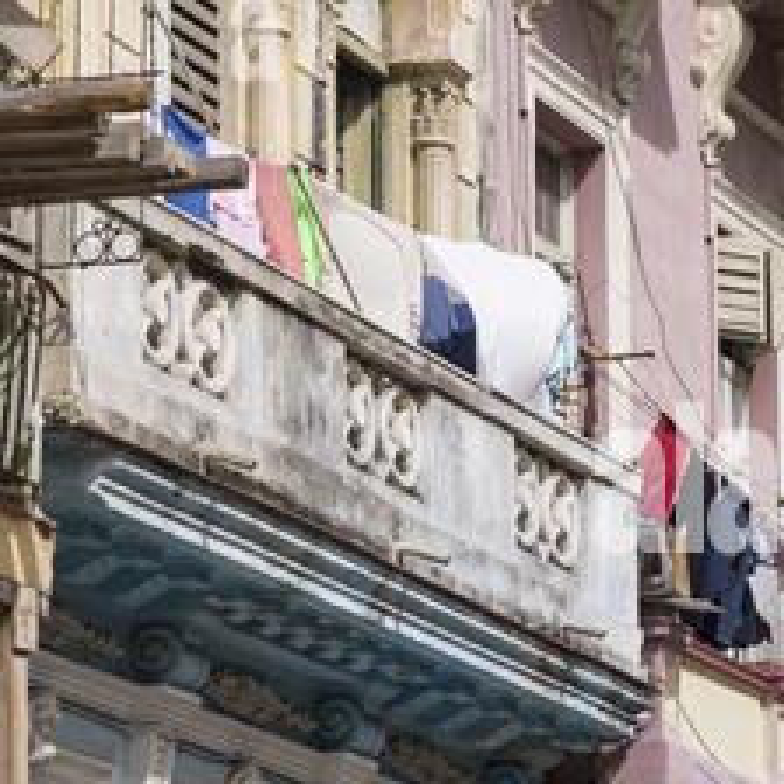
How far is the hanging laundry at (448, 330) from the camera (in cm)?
2432.8
